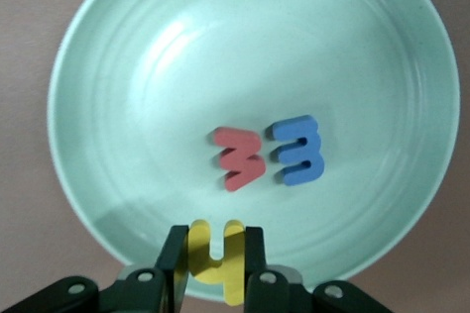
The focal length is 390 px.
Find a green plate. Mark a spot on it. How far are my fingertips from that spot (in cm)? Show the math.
Where the fingertips would meet: pixel (215, 260), depth ≈ 16.4 cm
Green plate: pixel (247, 21), depth ≈ 19.2 cm
Forward = object depth − fingertip depth = 19.2 − 16.4 = 2.8 cm
Right of the fingertips ≈ 1.4 cm
Down from the fingertips ≈ -10.9 cm
Distance = √(forward² + right² + down²) = √(2.8² + 1.4² + (-10.9)²) = 11.3 cm
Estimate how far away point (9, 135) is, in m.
0.21
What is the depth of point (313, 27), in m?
0.19
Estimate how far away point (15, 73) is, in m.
0.20
